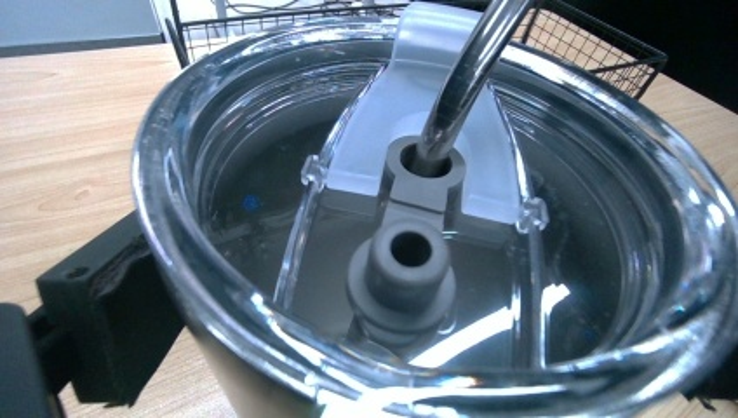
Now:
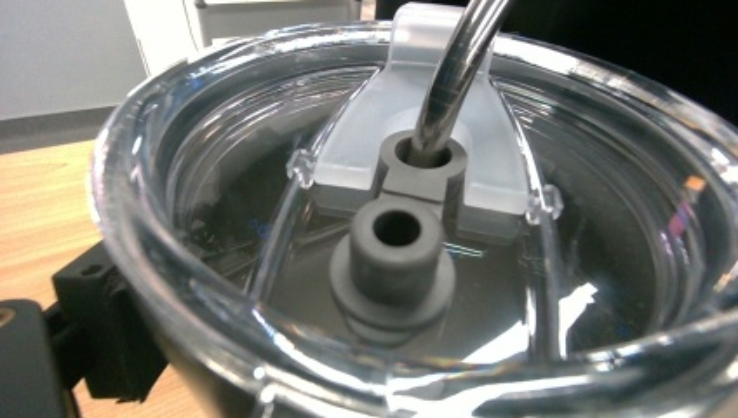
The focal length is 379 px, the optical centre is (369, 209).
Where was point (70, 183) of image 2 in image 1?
[58, 94]
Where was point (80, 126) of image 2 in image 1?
hidden
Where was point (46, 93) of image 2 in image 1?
[45, 20]
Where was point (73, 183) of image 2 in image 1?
[61, 94]
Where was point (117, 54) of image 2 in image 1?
out of view
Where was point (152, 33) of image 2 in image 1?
out of view
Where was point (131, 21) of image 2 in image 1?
out of view
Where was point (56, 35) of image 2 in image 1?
out of view
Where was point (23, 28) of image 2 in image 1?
out of view
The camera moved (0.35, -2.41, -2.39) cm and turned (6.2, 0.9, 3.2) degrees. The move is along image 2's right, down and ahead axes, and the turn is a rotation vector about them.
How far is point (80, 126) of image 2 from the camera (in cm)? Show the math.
Match in image 1: hidden, so can't triangulate
Depth ~ 144.8 cm
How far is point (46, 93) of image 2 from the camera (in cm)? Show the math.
Match in image 1: (45, 20)
Lens distortion: small
Corrected for the turn = (45, 20) rotated by (-6.2, -0.9, -3.2) degrees = (40, 84)
Shift in y = 84 - 93 = -9 px, too small to triangulate
Depth ~ 139.2 cm
